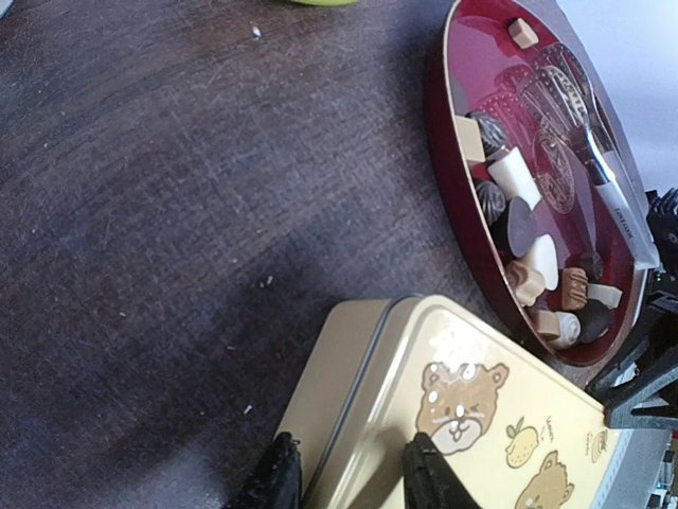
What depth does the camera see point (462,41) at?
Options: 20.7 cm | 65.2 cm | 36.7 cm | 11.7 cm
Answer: 20.7 cm
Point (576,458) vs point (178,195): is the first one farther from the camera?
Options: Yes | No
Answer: Yes
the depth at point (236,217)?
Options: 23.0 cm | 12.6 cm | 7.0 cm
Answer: 12.6 cm
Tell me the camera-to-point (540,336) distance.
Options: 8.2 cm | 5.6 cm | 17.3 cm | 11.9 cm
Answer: 17.3 cm
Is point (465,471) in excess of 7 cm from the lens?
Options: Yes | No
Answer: Yes
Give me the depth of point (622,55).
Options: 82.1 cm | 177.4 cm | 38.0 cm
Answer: 38.0 cm
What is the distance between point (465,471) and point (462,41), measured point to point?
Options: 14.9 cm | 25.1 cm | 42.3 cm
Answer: 25.1 cm
